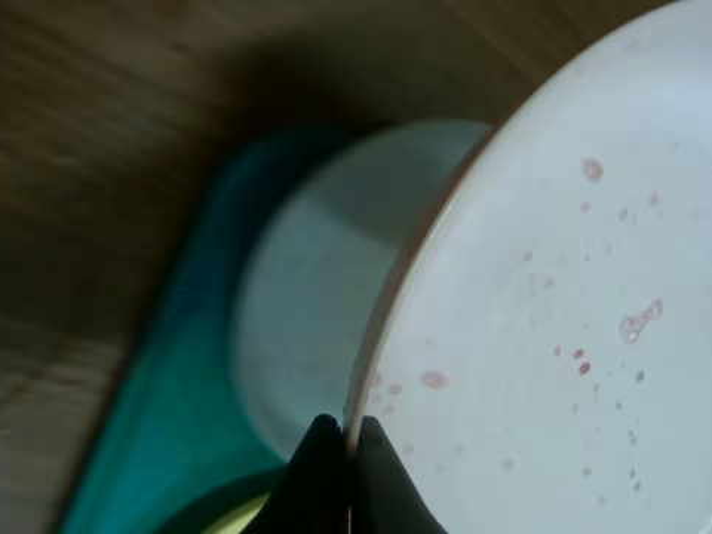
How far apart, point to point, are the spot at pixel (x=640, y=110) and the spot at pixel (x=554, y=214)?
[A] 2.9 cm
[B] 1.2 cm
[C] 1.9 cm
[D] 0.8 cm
A
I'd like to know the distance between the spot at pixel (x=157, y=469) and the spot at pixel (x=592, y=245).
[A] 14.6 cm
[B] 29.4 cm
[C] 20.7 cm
C
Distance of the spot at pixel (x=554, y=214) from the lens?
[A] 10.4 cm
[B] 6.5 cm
A
